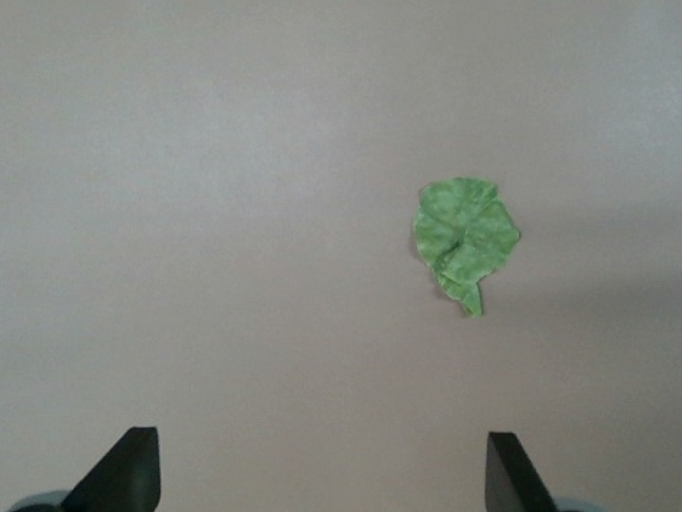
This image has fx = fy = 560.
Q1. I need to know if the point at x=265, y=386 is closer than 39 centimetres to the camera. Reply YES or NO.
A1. NO.

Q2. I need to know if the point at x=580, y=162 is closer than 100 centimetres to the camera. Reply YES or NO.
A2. YES.

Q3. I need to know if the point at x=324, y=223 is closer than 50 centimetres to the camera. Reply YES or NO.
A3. NO.

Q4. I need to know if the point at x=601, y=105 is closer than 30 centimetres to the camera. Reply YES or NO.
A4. NO.

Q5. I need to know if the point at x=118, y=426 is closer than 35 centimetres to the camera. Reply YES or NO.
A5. NO.

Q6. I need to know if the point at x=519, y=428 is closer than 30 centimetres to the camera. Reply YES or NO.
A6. NO.

